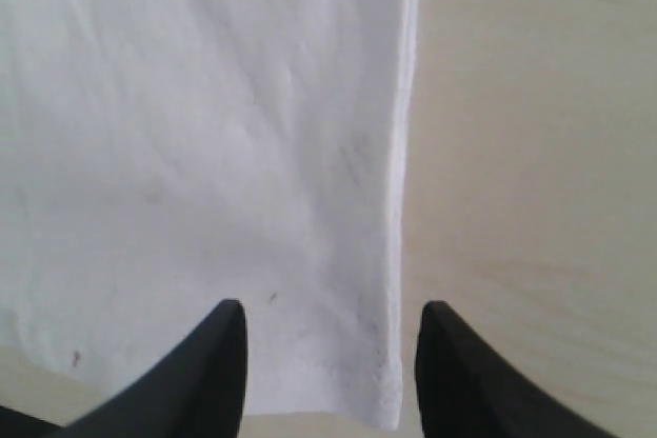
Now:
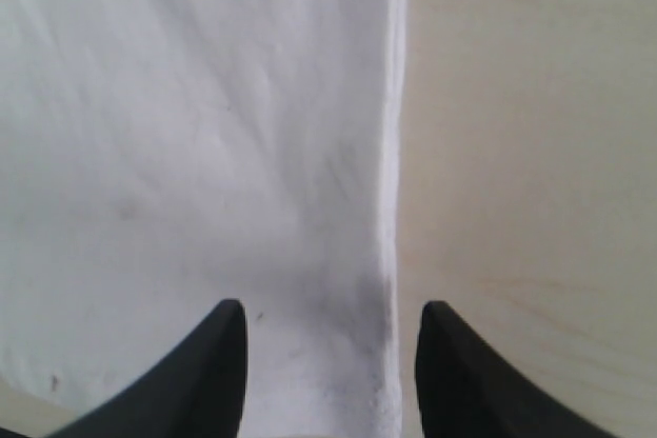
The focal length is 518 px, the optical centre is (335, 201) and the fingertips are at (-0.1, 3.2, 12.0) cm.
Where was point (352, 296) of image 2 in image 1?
[359, 277]
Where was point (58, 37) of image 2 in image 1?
[100, 31]
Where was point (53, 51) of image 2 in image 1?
[95, 44]
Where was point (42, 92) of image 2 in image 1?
[82, 82]
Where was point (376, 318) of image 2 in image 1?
[381, 297]
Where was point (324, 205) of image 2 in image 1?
[337, 191]
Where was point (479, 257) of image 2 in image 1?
[478, 241]
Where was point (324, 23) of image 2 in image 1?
[344, 25]
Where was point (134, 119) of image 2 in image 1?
[165, 109]
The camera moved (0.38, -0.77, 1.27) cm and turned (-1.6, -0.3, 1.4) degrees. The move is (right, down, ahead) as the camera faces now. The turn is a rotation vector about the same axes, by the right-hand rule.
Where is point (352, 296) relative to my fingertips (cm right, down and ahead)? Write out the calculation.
Same point in image 1: (359, 277)
Lens distortion: small
Without the rotation = (359, 277) rotated by (1.6, 0.3, -1.4) degrees = (363, 262)
Parallax in y = 262 - 296 = -34 px
Pixels from centre = 262 - 201 = 61 px
Depth = (focal length * move down - pixels from centre * move ahead) / parallax = (518 * (-0.77) - 61 * 1.27) / (-34) = (-398.86 - 77.47) / (-34) = -476.33 / (-34) = 14.0 cm
Right of the camera = (x - centre x) * depth / focal length = (352 - 335) * 14.0 / 518 = 0.5 cm
Down from the camera = (y - centre y) * depth / focal length = (296 - 201) * 14.0 / 518 = 2.6 cm
Offset = (right, down, depth) - fingertips = (0.5, 2.6, 14.0) - (-0.1, 3.2, 12.0) = (0.6, -0.6, 2.0) cm
If I closed now, would that point be between the fingertips? no
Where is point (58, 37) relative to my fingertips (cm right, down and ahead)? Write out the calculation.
Same point in image 1: (100, 31)
Lens distortion: small
Without the rotation = (100, 31) rotated by (1.6, 0.3, -1.4) degrees = (97, 21)
Parallax in x = 97 - 58 = 39 px
Pixels from centre = 97 - 335 = -238 px
Depth = (focal length * move right - pixels from centre * move ahead) / parallax = (518 * 0.38 - (-238) * 1.27) / 39 = (196.84 - (-302.26)) / 39 = 499.1 / 39 = 12.8 cm
Right of the camera = (x - centre x) * depth / focal length = (58 - 335) * 12.8 / 518 = -6.8 cm
Down from the camera = (y - centre y) * depth / focal length = (37 - 201) * 12.8 / 518 = -4.1 cm
Offset = (right, down, depth) - fingertips = (-6.8, -4.1, 12.8) - (-0.1, 3.2, 12.0) = (-6.7, -7.3, 0.8) cm
If I closed now, would that point be between the fingertips? no
